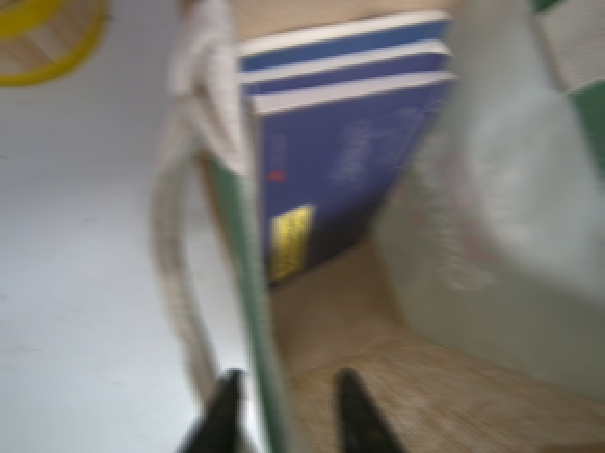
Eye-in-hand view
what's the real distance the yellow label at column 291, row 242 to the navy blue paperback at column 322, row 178 0.066 meters
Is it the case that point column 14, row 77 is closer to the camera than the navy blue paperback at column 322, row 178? no
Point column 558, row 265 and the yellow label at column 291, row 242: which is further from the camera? the yellow label at column 291, row 242
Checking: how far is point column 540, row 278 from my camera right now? 0.176 meters
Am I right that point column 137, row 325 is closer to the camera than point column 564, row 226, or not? no
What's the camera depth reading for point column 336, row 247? 0.289 meters
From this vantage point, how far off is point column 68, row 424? 0.227 meters
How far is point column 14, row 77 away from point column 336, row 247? 0.320 meters
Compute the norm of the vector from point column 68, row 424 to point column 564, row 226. 0.391 meters
